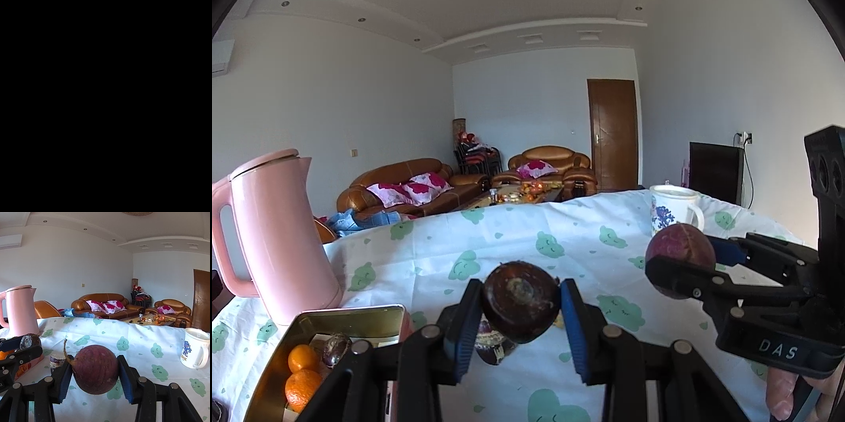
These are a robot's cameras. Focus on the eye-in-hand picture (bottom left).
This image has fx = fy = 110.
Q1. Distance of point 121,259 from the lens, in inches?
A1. 155.6 in

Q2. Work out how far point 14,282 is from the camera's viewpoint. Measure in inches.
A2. 68.3 in

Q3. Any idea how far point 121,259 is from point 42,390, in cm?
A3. 458.8 cm

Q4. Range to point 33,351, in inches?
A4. 4.8 in

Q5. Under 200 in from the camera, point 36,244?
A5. Yes

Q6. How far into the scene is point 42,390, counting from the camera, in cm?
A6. 5.3 cm

